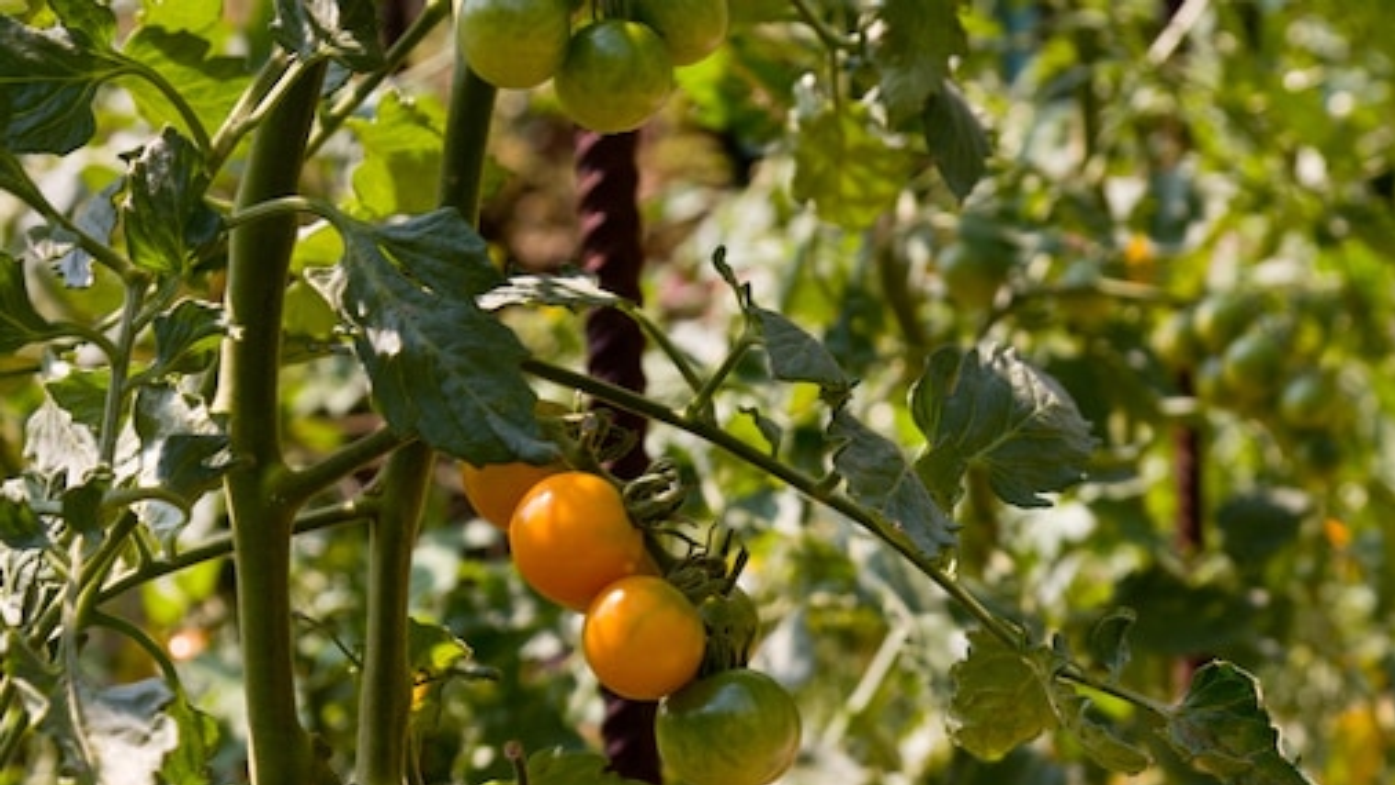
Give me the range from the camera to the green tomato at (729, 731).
approximately 33.4 inches
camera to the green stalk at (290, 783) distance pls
approximately 33.2 inches
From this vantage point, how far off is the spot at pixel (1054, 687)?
approximately 33.3 inches
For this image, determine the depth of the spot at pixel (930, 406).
approximately 34.9 inches
